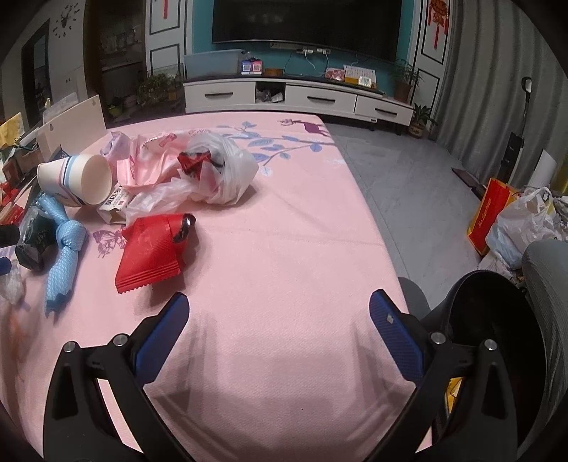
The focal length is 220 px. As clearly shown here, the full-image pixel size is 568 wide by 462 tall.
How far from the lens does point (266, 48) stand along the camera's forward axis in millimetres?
1427

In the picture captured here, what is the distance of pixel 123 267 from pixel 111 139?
8.46 inches

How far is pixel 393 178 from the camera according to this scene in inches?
45.35

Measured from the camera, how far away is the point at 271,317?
0.136 meters

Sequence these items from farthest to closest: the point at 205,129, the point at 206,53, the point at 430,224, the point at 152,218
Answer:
the point at 206,53 → the point at 430,224 → the point at 205,129 → the point at 152,218

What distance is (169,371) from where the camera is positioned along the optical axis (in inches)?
3.99

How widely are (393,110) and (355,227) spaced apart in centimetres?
202.6

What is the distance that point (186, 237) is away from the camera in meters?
0.139

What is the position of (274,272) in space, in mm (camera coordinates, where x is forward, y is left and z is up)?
(162, 5, -30)

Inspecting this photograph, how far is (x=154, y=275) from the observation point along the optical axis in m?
0.121

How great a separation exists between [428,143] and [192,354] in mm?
2604

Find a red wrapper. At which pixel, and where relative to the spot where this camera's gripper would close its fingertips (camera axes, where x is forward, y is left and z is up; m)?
(151,252), offset (-0.008, 0.083, 0.023)

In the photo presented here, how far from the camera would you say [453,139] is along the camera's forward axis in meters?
1.674

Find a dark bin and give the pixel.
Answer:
(486, 320)

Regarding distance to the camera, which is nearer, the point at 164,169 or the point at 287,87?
the point at 164,169

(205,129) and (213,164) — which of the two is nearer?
(213,164)

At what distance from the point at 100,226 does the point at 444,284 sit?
0.960 metres

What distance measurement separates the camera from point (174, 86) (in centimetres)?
145.7

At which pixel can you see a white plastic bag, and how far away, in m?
(224, 174), 0.187 m

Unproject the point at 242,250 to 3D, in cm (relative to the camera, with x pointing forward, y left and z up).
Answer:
(17.4, 3.1, -1.6)
